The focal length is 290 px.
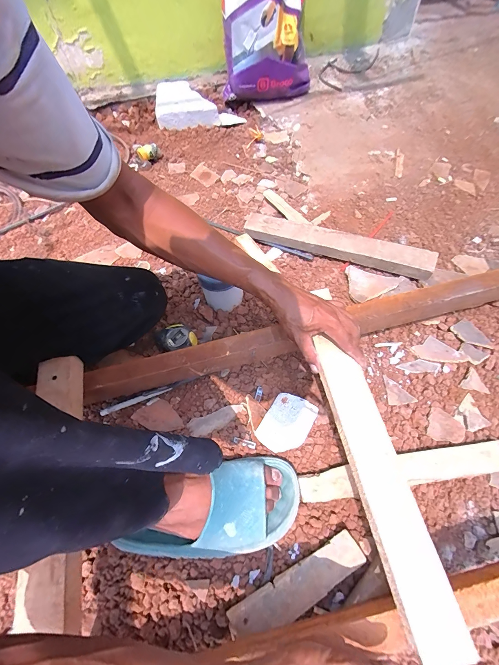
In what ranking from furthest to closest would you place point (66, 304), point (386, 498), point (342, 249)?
point (342, 249)
point (66, 304)
point (386, 498)

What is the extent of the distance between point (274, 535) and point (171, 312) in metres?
0.47

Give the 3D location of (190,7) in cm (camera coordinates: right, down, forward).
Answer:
(-21.7, -119.9, 107.3)

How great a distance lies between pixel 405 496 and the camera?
13.92 inches

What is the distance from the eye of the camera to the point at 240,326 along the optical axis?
25.75 inches

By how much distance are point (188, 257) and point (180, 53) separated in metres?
1.28

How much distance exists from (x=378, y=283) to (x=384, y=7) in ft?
3.93

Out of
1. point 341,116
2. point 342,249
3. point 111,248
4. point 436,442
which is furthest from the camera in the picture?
point 341,116

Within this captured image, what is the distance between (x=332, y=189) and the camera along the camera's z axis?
2.814ft

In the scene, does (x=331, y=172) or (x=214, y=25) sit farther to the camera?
(x=214, y=25)

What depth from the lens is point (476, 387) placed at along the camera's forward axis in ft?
1.82

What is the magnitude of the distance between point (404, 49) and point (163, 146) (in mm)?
1068

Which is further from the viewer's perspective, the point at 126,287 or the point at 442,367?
the point at 442,367

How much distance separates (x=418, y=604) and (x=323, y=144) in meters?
1.13

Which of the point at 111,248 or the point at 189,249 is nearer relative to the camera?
the point at 189,249

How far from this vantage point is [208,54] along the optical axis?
45.78 inches

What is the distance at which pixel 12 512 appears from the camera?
162mm

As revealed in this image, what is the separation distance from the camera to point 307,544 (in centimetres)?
43.9

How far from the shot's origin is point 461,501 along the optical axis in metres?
0.46

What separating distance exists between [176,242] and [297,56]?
109.0 centimetres

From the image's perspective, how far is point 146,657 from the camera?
0.24 m

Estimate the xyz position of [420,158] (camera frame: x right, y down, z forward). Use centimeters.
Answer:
(50.8, -51.7, 86.7)

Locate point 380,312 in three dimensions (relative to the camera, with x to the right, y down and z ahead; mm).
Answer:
(230, -35, 510)
